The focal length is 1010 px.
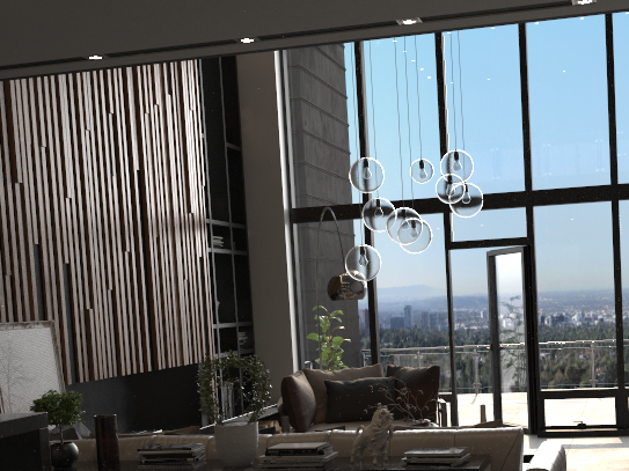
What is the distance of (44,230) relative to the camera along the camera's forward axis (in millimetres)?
7033

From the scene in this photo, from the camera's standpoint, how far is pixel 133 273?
26.7 feet

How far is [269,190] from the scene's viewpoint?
11011 millimetres

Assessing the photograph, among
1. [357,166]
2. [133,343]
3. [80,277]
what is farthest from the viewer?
[133,343]

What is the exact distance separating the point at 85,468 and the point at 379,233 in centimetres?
617

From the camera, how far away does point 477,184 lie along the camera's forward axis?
418 inches

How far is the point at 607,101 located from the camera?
10.3 meters

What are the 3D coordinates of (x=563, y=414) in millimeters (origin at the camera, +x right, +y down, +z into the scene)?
(2569, 1835, 10186)

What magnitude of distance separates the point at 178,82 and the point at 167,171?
0.90 m

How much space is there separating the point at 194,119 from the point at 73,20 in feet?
17.2

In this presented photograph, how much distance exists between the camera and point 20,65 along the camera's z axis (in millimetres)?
5058

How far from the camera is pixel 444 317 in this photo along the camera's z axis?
10644 mm

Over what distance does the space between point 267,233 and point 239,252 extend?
405 mm

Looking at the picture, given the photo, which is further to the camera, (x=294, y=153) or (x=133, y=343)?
(x=294, y=153)

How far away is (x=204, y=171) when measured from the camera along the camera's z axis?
1016 centimetres

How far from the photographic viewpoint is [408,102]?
10.9 meters

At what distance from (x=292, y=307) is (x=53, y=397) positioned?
5.87m

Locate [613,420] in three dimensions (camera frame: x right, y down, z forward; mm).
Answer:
(3052, 1872, 10028)

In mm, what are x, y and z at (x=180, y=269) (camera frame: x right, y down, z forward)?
(-1162, 302, 8998)

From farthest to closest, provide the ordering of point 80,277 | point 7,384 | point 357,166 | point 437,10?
point 80,277
point 357,166
point 7,384
point 437,10

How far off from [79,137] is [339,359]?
437 centimetres

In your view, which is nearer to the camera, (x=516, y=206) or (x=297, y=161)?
(x=516, y=206)

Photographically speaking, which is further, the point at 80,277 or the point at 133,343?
the point at 133,343
